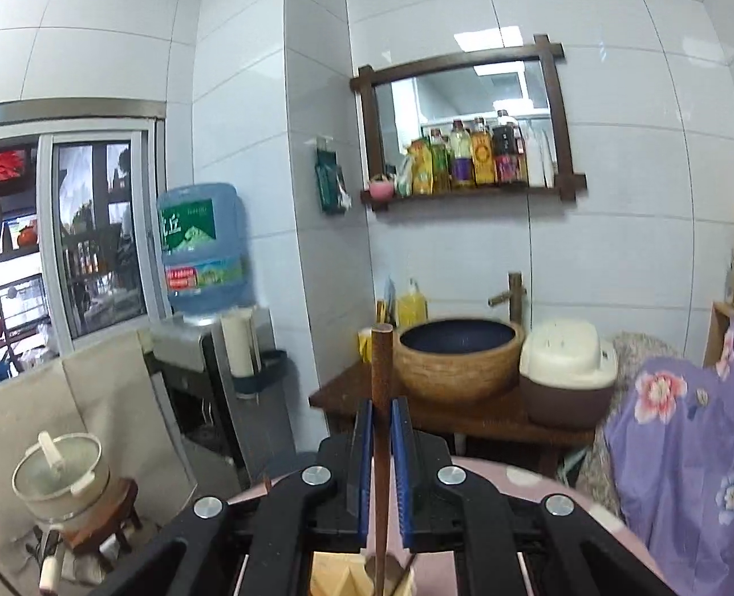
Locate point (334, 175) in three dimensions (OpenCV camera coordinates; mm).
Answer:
(-105, -388, 1064)

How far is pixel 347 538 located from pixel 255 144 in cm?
113.6

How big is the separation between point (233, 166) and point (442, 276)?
2.702 feet

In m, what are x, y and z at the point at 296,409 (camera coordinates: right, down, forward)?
(-0.246, 0.383, 1.158)

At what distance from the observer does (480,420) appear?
771 mm

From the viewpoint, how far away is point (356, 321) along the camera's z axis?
1258 mm

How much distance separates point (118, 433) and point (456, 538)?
4.079 ft

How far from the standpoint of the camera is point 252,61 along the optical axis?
940mm

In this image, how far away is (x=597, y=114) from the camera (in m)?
0.834

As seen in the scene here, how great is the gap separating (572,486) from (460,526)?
857mm

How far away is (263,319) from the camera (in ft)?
3.592

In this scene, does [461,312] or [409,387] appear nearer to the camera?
[409,387]

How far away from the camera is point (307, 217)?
1.028 m

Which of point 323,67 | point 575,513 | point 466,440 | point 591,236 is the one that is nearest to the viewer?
point 575,513

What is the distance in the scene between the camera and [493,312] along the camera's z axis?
115.4 centimetres

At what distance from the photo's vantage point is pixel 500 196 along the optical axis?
1068 mm

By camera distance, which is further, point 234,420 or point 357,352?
point 357,352
